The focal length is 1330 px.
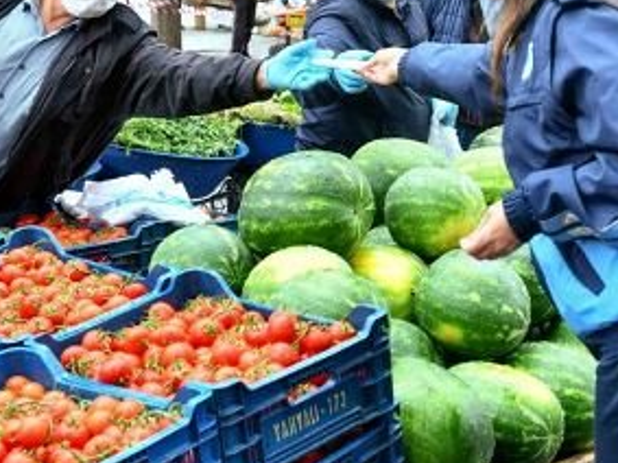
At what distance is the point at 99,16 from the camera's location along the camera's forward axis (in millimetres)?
4842

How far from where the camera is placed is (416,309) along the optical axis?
431 centimetres

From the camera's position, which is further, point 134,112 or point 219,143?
point 219,143

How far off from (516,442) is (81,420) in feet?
4.77

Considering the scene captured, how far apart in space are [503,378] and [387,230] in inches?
35.0

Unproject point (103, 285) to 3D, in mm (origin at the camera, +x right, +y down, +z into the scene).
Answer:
(-605, 157, 3925)

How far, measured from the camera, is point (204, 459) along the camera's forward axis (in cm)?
301

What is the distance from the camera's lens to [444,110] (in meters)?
6.17

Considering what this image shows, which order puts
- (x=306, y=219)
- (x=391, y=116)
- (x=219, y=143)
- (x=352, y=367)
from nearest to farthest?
(x=352, y=367), (x=306, y=219), (x=391, y=116), (x=219, y=143)

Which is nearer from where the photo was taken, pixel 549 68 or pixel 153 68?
pixel 549 68

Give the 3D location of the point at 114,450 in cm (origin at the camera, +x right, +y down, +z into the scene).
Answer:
(-41, 47, 285)

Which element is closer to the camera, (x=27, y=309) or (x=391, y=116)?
(x=27, y=309)

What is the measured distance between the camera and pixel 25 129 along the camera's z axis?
190 inches

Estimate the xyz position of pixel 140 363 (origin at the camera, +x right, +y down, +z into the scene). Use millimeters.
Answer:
(-430, 337, 3416)

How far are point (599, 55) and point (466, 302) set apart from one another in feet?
4.82

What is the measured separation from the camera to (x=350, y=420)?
3466 mm

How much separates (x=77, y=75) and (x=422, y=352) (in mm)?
1678

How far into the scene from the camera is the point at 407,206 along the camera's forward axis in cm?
454

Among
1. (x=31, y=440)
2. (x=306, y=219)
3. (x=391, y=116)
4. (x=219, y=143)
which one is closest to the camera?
(x=31, y=440)

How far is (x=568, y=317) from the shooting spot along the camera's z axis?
307 cm

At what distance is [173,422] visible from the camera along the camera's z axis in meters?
2.97

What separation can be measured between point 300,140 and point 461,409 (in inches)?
91.0

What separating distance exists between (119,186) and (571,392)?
2.09 meters
